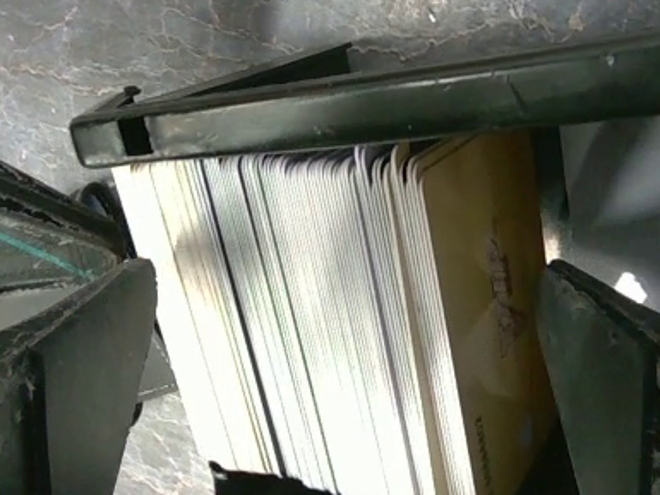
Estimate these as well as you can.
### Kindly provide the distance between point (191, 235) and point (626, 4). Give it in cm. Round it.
11 centimetres.

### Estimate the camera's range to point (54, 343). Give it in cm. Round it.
10 centimetres.

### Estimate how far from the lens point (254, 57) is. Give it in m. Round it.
0.19 metres.

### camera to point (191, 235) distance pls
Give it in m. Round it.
0.15 metres.

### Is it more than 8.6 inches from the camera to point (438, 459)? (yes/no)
No.

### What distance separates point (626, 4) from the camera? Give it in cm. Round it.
14 centimetres.

